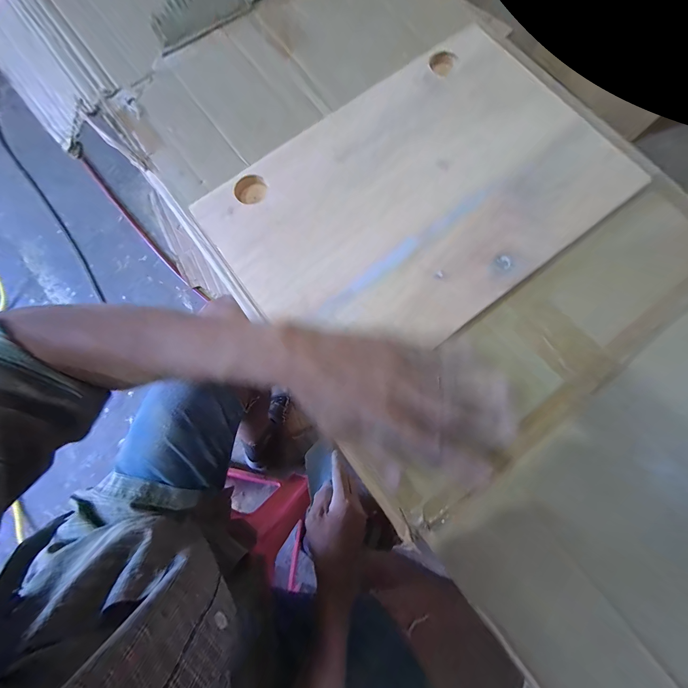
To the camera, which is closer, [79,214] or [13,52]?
[13,52]

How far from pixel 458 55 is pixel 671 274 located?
1.072 ft

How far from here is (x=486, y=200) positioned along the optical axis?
0.292 meters

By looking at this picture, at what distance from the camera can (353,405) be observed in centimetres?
19.7

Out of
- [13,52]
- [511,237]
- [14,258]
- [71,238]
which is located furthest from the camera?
[14,258]

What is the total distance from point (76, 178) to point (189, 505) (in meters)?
1.116

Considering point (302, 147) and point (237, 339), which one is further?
point (302, 147)

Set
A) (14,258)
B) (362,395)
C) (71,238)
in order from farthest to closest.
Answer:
(14,258) > (71,238) > (362,395)

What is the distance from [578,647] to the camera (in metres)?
0.290

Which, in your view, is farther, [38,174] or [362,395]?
[38,174]

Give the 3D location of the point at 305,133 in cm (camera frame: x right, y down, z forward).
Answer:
(-4.1, -22.4, 31.2)

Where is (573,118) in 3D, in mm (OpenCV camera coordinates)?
(239, -236, 306)

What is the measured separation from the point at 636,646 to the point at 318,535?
29.7 cm

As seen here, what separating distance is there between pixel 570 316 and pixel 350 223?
23.1 centimetres

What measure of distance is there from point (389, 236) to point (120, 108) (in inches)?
14.13

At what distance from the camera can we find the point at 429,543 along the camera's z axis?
25.3 centimetres

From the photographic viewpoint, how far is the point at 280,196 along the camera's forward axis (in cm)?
29.4

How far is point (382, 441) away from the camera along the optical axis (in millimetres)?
198

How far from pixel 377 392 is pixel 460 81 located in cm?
36.3

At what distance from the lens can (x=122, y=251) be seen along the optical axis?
88.2cm

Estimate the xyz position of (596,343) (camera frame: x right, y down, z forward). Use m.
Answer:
(0.239, 0.000, 0.279)

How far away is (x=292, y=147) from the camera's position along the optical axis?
308 millimetres

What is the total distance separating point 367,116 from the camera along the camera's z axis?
30.9 cm
